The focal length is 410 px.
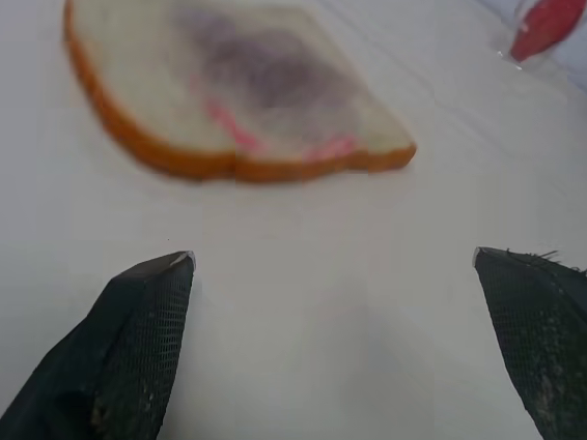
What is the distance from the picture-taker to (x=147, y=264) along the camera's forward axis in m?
0.089

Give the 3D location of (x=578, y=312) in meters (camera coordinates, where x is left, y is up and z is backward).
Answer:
(-0.046, -0.015, -0.065)

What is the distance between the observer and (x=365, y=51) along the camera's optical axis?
0.270 m

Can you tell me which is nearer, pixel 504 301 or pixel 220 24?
pixel 504 301

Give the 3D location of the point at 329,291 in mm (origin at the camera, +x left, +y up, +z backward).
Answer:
(-11, -23, -131)

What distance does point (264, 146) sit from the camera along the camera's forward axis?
0.493ft

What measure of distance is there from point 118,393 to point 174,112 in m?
0.104

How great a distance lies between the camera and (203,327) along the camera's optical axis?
0.337 ft

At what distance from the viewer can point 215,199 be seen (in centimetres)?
13.1

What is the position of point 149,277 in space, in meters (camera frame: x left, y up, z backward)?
(0.027, -0.011, -0.077)

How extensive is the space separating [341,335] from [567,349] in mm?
64

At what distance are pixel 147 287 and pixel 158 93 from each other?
0.092 m

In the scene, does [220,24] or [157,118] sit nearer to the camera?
[157,118]

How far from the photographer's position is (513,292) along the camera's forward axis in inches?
3.33

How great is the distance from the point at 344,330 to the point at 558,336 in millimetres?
63

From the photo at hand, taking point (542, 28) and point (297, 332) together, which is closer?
point (297, 332)

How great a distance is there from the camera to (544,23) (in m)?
0.415

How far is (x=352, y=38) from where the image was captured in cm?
27.1

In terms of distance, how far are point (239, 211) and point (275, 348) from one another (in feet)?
0.149

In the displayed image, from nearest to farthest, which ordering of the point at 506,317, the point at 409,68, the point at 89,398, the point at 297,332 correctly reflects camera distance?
the point at 89,398 → the point at 506,317 → the point at 297,332 → the point at 409,68

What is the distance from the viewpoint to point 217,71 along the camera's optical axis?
168 millimetres

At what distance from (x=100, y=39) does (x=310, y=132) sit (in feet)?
0.274

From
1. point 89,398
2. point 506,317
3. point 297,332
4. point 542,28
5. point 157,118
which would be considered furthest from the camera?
point 542,28
